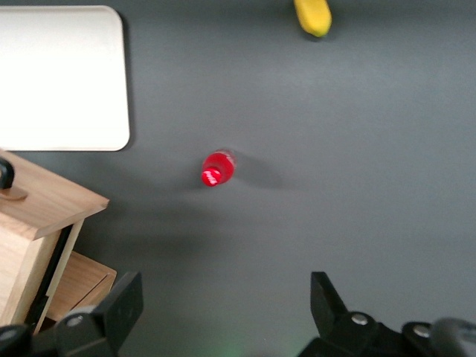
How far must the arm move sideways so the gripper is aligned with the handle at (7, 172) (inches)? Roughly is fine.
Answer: 10 in to the left
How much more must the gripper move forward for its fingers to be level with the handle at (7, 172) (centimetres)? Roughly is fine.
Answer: 18 cm
